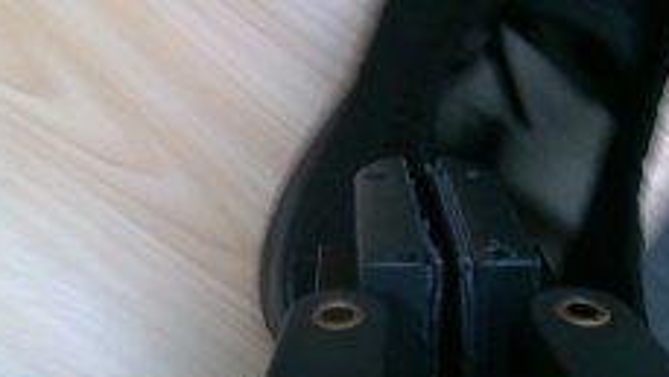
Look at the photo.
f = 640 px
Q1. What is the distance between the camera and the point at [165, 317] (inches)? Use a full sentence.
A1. The point at [165, 317] lies at roughly 7.7 inches from the camera.

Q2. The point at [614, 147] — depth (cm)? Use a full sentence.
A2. The estimated depth of the point at [614, 147] from the camera is 21.2 centimetres.

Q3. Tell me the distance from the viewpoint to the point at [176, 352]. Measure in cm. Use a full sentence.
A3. The estimated depth of the point at [176, 352] from the camera is 19.7 centimetres.

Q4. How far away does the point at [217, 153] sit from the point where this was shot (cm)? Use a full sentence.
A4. The z-distance from the camera to the point at [217, 153] is 20.1 centimetres.

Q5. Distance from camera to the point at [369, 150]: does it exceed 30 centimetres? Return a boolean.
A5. false

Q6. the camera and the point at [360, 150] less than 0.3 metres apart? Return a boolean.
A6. true

